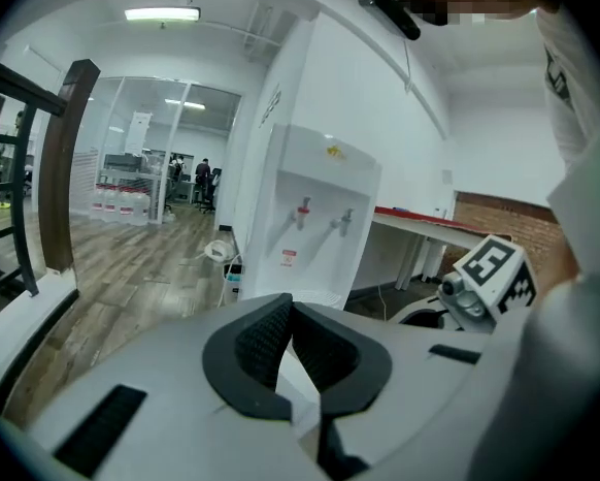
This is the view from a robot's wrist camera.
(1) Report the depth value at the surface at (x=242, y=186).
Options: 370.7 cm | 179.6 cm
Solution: 179.6 cm
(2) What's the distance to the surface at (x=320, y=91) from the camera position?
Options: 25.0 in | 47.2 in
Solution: 25.0 in
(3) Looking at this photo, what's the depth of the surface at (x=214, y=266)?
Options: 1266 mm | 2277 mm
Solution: 1266 mm
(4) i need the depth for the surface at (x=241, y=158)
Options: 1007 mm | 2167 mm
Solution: 2167 mm
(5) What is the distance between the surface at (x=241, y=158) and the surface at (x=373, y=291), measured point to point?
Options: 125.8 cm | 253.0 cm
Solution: 253.0 cm
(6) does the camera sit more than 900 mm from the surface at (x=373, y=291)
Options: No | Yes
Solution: Yes
